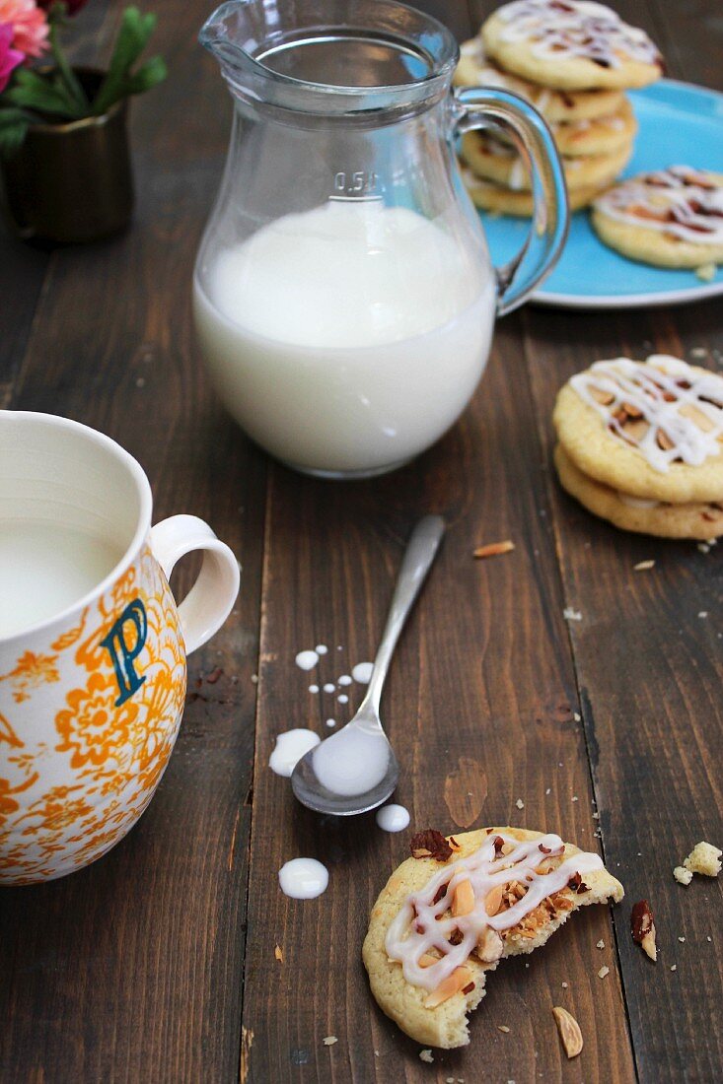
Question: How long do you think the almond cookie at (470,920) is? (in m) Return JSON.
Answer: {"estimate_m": 0.068}

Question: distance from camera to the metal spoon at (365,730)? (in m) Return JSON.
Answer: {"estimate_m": 0.522}

